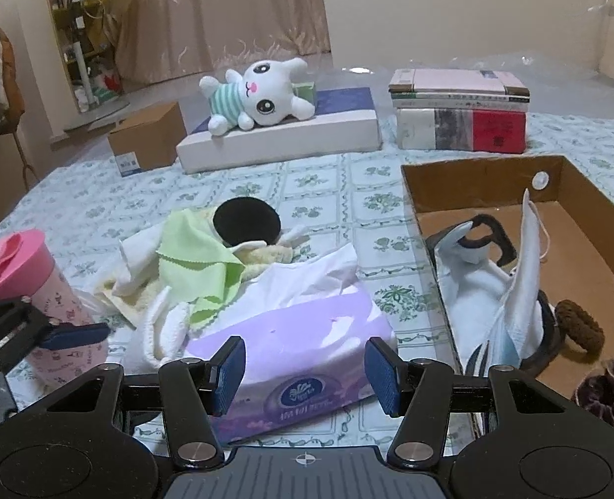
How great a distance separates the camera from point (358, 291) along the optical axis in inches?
9.78

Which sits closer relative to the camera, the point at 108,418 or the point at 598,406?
the point at 108,418

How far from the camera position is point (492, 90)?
1.639 ft

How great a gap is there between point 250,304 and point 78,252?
39.4cm

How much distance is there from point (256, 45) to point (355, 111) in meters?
1.683

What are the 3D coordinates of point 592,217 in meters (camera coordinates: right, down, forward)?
(0.307, -0.036, 0.313)

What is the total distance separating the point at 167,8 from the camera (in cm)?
179.9

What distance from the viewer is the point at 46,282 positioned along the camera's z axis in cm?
25.6

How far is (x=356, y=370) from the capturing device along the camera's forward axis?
0.221 m

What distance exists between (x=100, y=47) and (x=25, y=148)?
2.781 ft

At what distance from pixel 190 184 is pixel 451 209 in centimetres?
42.2

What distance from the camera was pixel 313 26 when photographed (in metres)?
1.785

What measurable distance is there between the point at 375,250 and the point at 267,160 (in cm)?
31.0

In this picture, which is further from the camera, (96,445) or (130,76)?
(130,76)

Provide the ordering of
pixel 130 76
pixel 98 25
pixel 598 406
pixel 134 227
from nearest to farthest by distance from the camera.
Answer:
pixel 598 406 → pixel 134 227 → pixel 98 25 → pixel 130 76

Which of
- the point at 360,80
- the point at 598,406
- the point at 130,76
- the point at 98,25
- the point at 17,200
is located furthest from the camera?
the point at 130,76

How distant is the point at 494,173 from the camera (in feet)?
1.257

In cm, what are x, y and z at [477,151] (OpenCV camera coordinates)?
(28.1, -16.3, 55.5)

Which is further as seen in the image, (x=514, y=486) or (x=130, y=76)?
(x=130, y=76)

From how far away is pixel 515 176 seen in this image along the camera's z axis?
1.255 ft

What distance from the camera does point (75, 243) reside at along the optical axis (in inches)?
20.21

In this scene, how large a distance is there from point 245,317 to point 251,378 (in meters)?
0.043

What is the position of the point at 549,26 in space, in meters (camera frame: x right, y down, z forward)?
(0.995, -0.921, 1.073)
